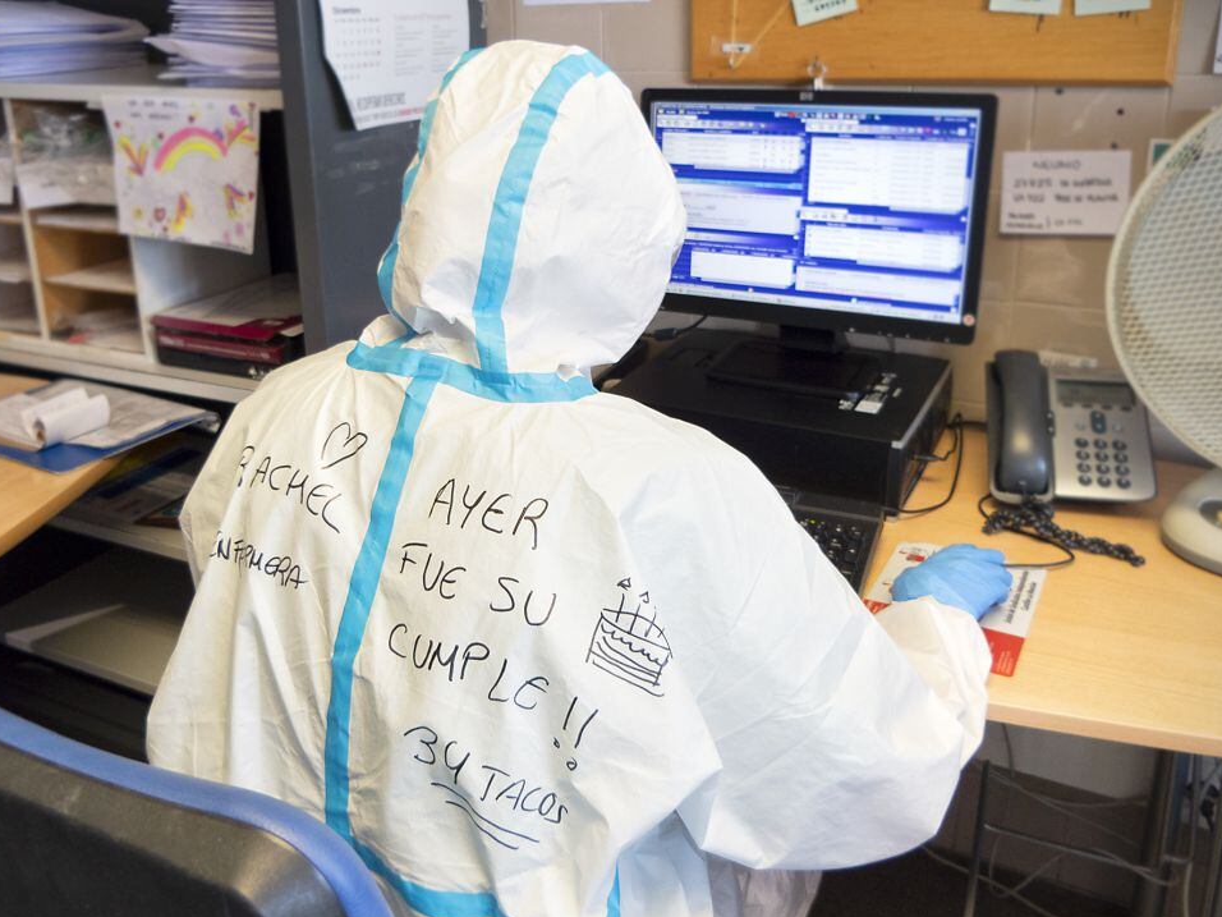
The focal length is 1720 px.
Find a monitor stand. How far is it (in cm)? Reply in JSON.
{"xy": [798, 363], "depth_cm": 204.8}
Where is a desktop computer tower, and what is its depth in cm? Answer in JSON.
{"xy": [809, 422], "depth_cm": 189.0}
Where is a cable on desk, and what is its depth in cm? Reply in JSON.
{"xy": [1048, 532], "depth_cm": 183.6}
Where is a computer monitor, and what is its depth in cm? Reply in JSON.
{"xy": [831, 207], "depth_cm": 194.5}
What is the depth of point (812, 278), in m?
1.99
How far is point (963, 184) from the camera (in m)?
1.88
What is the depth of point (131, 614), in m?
2.37
